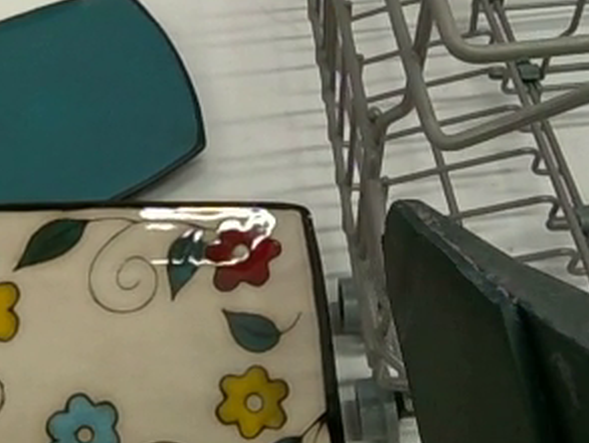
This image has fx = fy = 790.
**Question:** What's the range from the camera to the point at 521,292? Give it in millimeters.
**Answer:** 100

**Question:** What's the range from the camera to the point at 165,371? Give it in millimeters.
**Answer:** 382

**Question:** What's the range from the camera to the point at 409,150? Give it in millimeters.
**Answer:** 469

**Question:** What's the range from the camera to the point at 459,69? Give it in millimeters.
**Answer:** 500

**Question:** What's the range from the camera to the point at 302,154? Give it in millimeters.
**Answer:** 474

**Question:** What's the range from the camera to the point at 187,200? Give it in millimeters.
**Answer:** 456

